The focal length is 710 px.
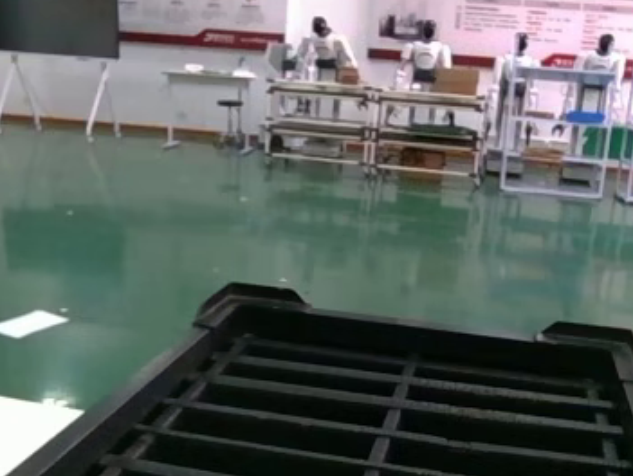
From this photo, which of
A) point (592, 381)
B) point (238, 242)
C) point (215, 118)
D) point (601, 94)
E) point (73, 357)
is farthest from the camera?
point (215, 118)

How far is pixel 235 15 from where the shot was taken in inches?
264.86

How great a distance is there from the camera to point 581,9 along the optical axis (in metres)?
5.993

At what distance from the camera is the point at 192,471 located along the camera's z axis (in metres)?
0.394

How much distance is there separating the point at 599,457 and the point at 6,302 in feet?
9.852

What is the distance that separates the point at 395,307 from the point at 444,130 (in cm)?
314.0

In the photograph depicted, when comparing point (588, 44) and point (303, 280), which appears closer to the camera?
point (303, 280)

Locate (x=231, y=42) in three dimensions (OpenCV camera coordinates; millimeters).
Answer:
(-770, -1804, 6755)

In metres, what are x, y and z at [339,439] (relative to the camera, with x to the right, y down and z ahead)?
(0.015, 0.128, 0.445)

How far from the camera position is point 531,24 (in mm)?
6134

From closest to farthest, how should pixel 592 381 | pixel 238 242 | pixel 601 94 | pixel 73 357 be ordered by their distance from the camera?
pixel 592 381 → pixel 73 357 → pixel 238 242 → pixel 601 94

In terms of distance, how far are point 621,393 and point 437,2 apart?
6299 millimetres

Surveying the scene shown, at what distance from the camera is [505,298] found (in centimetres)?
334.1

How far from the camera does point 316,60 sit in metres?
6.284

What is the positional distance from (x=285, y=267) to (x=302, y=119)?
2.904 metres

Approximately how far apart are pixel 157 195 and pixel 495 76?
314.0 cm

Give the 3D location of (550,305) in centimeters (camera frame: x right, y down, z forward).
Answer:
(111.1, 31.9, 325.9)

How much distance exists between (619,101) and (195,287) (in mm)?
4304

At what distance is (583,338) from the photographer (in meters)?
0.543

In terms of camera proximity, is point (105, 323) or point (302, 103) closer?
point (105, 323)

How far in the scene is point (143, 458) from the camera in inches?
16.37

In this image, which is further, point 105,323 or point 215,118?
point 215,118

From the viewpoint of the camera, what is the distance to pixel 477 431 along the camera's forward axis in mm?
458
